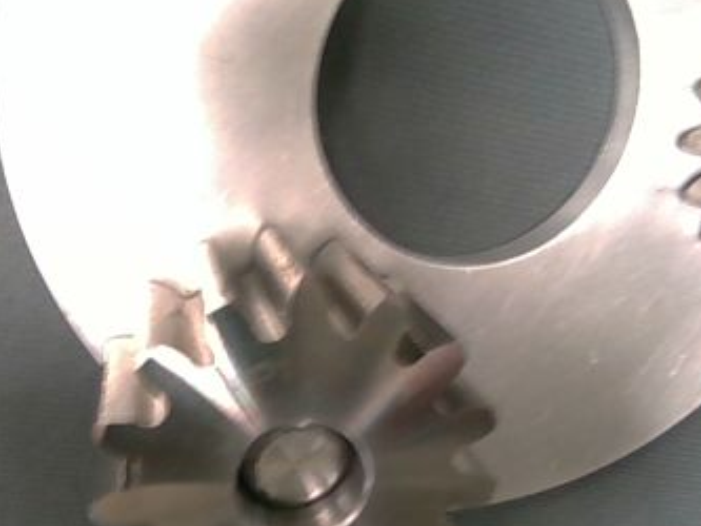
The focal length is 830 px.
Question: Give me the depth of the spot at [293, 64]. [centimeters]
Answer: 11.6 centimeters

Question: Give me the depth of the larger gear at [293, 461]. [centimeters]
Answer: 10.2 centimeters

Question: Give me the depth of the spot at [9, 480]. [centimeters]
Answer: 12.8 centimeters

